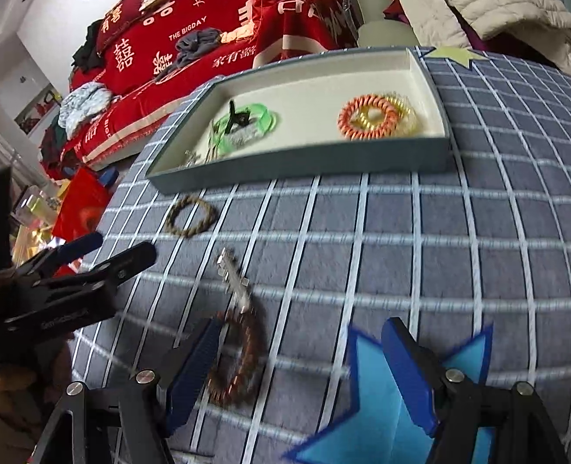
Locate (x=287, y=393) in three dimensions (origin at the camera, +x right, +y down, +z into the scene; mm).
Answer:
(0, 90, 132)

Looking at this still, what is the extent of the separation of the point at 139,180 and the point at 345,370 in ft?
1.145

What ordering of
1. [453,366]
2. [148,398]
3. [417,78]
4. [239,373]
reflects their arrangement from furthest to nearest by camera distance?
[417,78] → [239,373] → [453,366] → [148,398]

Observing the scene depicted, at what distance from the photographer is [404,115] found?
0.646 feet

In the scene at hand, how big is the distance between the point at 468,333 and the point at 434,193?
0.101m

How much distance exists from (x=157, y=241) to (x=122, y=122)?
4.773 feet

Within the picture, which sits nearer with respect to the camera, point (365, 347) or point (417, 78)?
point (365, 347)

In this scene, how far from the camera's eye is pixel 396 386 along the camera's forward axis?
0.115m

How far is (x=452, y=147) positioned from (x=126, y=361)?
33.2cm

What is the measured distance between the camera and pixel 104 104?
154.4cm

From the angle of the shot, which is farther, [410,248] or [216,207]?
[216,207]

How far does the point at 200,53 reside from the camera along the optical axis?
107.9 cm

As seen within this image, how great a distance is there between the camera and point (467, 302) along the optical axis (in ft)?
0.407

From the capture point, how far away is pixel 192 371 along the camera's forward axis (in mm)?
81

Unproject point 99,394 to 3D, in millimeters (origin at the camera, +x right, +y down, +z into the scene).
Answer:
(-64, 53, 62)

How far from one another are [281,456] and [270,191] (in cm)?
19.5

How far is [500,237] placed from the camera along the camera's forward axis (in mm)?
135

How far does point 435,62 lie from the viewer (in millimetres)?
281

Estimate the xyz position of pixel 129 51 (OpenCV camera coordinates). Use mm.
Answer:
(-1161, -1354, 1400)

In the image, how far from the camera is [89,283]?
126 millimetres

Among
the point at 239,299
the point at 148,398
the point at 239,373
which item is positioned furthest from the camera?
the point at 239,299

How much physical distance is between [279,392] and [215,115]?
359 millimetres

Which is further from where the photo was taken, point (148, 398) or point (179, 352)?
point (179, 352)
